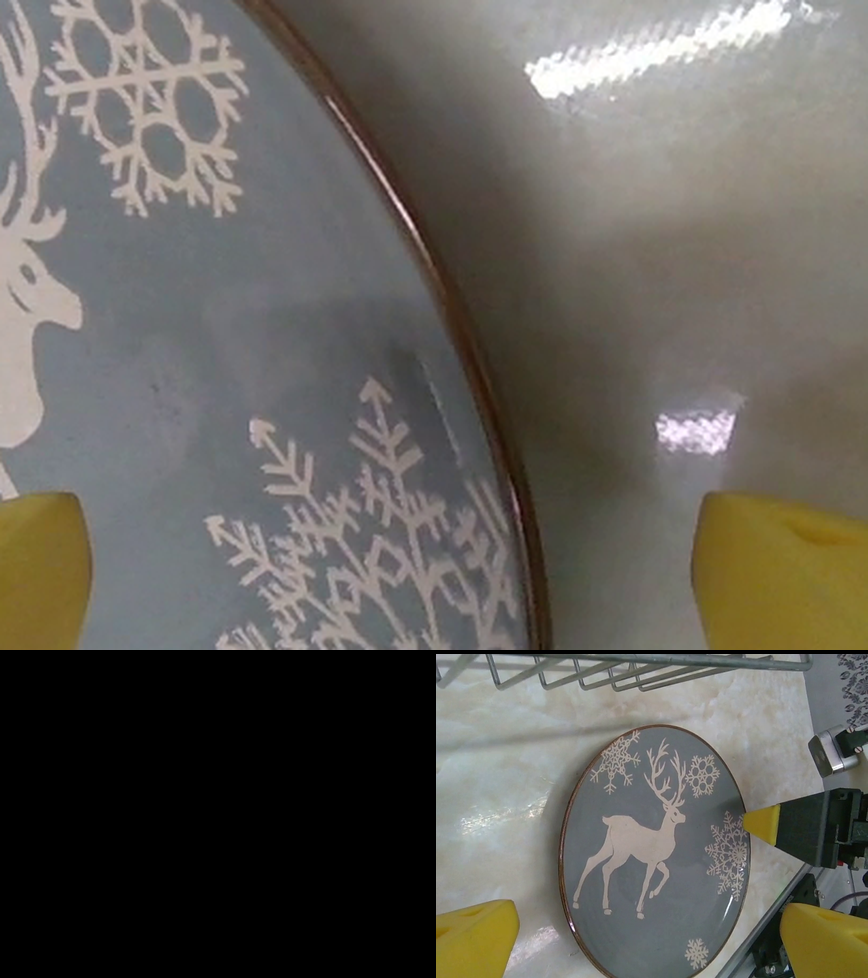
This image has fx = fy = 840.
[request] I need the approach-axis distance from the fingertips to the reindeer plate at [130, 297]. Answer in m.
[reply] approximately 0.044 m
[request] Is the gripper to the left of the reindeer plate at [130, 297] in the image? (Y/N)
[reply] N
